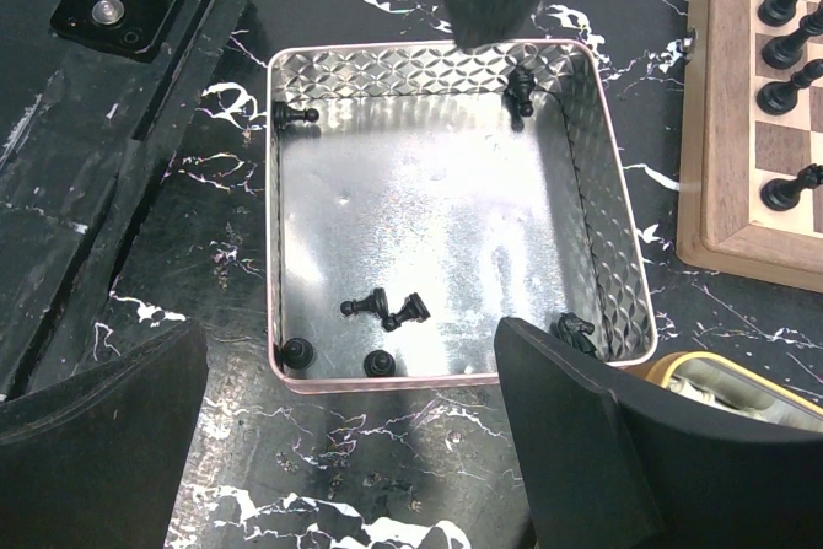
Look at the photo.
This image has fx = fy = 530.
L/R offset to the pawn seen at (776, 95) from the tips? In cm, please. Right 23.2 cm.
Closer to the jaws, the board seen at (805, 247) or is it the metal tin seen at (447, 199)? The metal tin.
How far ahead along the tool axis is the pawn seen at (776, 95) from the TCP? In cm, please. 16.9 cm.
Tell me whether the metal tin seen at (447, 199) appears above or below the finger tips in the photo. Above.
